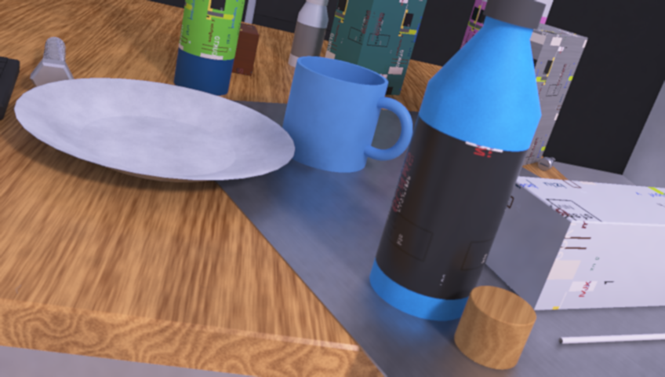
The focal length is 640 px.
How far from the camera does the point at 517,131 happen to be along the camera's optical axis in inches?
13.31

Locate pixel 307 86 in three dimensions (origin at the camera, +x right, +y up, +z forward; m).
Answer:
(-0.021, 0.087, 0.544)

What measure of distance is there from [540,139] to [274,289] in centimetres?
45.9

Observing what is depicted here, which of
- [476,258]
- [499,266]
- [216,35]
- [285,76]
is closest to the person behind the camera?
[476,258]

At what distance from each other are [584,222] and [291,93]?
10.92 inches

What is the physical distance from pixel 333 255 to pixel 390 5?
0.483 meters

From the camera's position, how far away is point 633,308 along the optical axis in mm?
459

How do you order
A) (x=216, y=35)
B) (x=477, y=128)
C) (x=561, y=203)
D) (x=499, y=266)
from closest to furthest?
(x=477, y=128), (x=561, y=203), (x=499, y=266), (x=216, y=35)

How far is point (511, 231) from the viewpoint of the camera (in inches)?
17.43

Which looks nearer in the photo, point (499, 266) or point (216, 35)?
point (499, 266)

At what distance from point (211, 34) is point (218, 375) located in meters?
1.095

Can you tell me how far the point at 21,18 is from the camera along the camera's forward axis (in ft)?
2.599

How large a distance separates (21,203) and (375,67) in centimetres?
54.1

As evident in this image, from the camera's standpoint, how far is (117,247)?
1.223ft

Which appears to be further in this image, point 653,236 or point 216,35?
point 216,35

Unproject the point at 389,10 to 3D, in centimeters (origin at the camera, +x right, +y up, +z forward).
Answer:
(7.2, 22.6, 81.5)

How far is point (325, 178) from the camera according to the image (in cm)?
54.5

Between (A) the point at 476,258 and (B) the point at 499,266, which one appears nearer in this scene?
(A) the point at 476,258

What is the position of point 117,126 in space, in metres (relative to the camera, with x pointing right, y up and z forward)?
(-0.178, 0.051, 0.528)

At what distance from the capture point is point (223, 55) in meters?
0.674

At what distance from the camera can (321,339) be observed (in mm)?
339

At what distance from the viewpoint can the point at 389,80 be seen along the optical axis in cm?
87.3

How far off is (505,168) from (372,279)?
11.0cm
